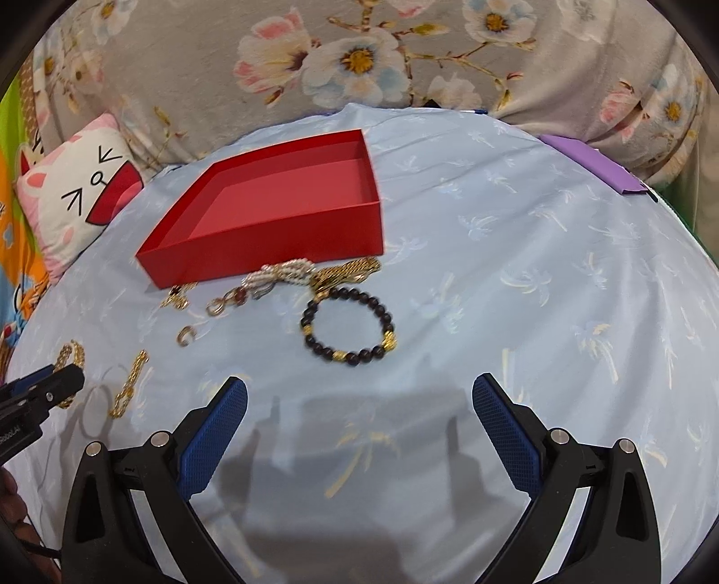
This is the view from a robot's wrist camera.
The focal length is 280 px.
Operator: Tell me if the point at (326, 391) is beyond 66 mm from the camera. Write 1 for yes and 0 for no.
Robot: 1
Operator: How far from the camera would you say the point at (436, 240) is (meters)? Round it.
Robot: 0.24 m
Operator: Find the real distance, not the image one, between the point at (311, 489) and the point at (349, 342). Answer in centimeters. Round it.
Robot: 9 cm
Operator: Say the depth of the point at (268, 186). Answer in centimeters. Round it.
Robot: 36 cm
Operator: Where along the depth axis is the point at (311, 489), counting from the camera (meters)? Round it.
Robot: 0.12 m
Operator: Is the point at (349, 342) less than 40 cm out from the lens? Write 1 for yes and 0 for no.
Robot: 1
